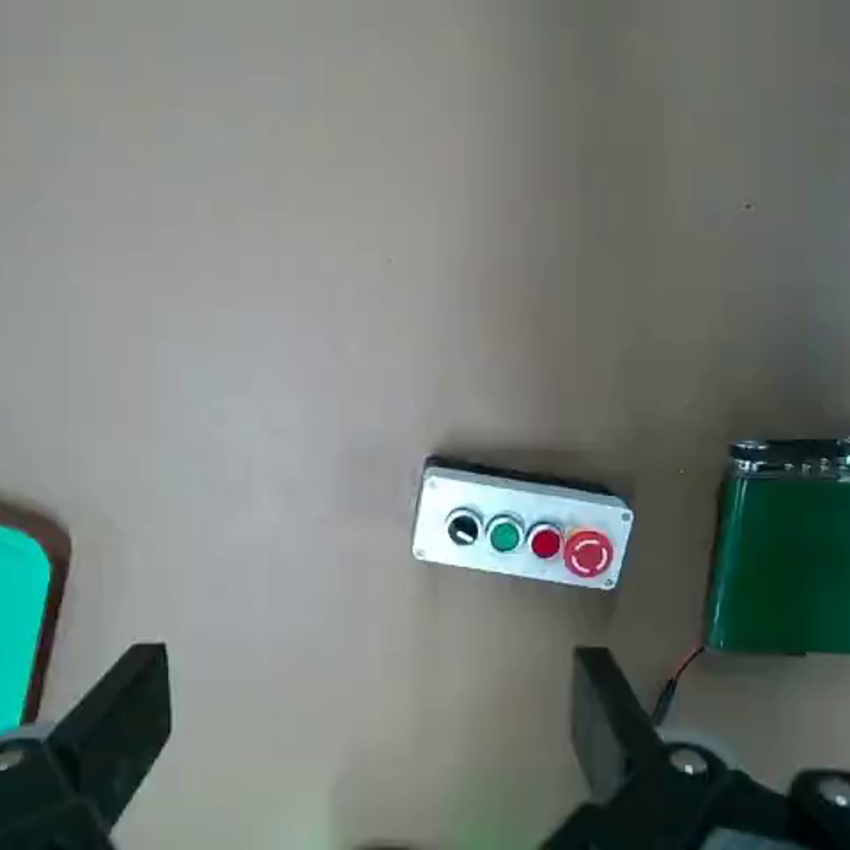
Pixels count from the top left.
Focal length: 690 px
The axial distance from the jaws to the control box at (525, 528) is 39.3 cm.
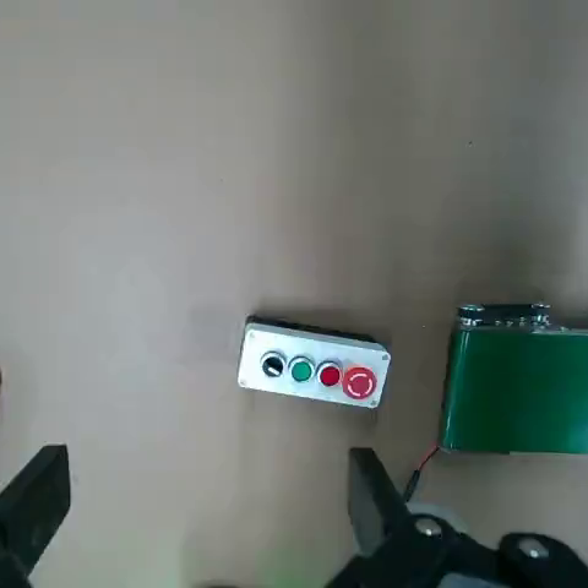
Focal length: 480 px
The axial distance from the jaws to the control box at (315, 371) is 39.1 cm.
